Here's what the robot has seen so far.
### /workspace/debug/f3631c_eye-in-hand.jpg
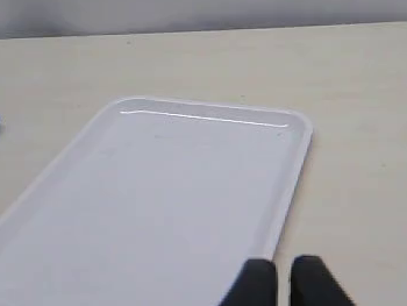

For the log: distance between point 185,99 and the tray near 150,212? Approximately 17.3 centimeters
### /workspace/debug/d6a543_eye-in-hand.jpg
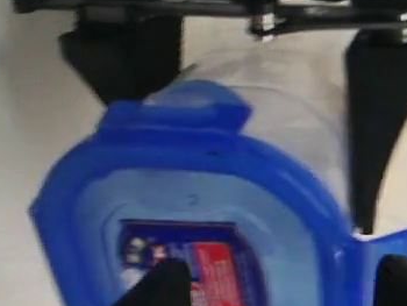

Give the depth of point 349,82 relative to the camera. Approximately 16.0 centimeters
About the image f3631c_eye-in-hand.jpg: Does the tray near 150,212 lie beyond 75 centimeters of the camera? No
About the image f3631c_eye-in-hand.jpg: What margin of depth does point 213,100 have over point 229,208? Approximately 14.1 centimeters
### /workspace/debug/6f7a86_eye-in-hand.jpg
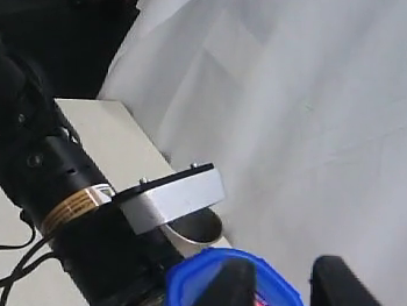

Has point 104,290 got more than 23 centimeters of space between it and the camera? Yes
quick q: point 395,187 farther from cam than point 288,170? No
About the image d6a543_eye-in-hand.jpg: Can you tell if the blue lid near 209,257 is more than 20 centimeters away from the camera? No
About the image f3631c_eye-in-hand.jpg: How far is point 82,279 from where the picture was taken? Approximately 37.4 centimeters
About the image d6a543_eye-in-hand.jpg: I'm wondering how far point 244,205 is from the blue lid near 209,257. Approximately 1.7 centimeters
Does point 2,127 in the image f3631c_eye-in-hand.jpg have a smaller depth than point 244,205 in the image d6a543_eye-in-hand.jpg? No
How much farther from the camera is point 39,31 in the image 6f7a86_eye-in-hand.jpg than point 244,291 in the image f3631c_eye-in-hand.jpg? 92.8 centimeters
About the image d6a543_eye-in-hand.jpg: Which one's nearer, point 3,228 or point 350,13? Point 350,13
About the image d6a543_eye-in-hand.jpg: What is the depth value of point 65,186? Approximately 13.2 centimeters
